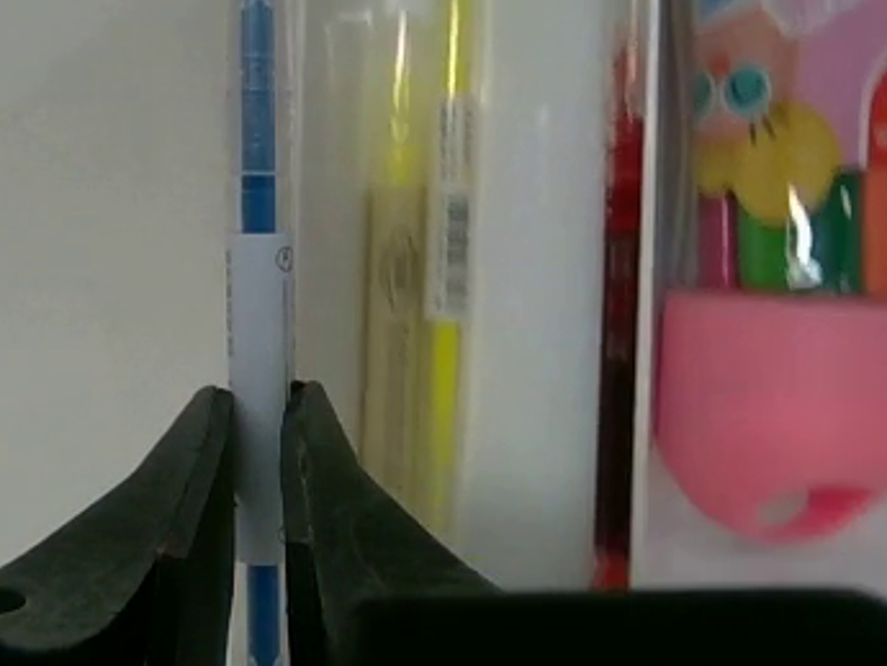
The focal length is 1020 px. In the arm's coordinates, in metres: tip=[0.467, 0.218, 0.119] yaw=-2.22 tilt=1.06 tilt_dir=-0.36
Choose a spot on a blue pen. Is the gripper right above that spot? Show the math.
Blue pen: pixel (258, 204)
Going straight down, the gripper lands at: (439, 401)
Gap right in the image ~ 0.006 m, after correcting for the viewing angle (in raw pixels, the point is left of the landing spot)
Gap up in the image ~ 0.028 m
Image right, in the arm's axes = (cos(yaw), sin(yaw)) = (cos(-2.22), sin(-2.22)) = (-0.605, -0.797)
Image up, in the arm's axes = (-sin(yaw), cos(yaw)) = (0.797, -0.605)
Move = gap right * image right + gap up * image up = 0.006 * (-0.605, -0.797) + 0.028 * (0.797, -0.605) = (0.019, -0.022) m
Goal = tip + move = (0.467, 0.218) + (0.019, -0.022) = (0.486, 0.196) m
Length of the move = sqrt(0.019**2 + (-0.022)**2) = 0.029 m
Lined up (within 0.02 m)? 0.029 >= 0.02, so no
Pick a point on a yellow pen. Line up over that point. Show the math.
Yellow pen: pixel (443, 217)
Going straight down, the gripper lands at: (439, 401)
Gap right in the image ~ 0.003 m
Gap up in the image ~ 0.039 m
Image right, in the arm's axes = (cos(yaw), sin(yaw)) = (cos(-2.22), sin(-2.22)) = (-0.605, -0.797)
Image up, in the arm's axes = (-sin(yaw), cos(yaw)) = (0.797, -0.605)
Move = gap right * image right + gap up * image up = 0.003 * (-0.605, -0.797) + 0.039 * (0.797, -0.605) = (0.029, -0.026) m
Goal = tip + move = (0.467, 0.218) + (0.029, -0.026) = (0.496, 0.192) m
Length of the move = sqrt(0.029**2 + (-0.026)**2) = 0.039 m
Lined up already (within 0.02 m)? 0.039 >= 0.02, so no
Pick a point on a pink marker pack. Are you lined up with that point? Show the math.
Pink marker pack: pixel (811, 165)
Going straight down, the gripper lands at: (439, 401)
Gap right in the image ~ 0.073 m
Gap up in the image ~ 0.036 m
Image right, in the arm's axes = (cos(yaw), sin(yaw)) = (cos(-2.22), sin(-2.22)) = (-0.605, -0.797)
Image up, in the arm's axes = (-sin(yaw), cos(yaw)) = (0.797, -0.605)
Move = gap right * image right + gap up * image up = 0.073 * (-0.605, -0.797) + 0.036 * (0.797, -0.605) = (-0.015, -0.080) m
Goal = tip + move = (0.467, 0.218) + (-0.015, -0.080) = (0.452, 0.138) m
Length of the move = sqrt((-0.015)**2 + (-0.080)**2) = 0.081 m
Lined up (within 0.02 m)? 0.081 >= 0.02, so no
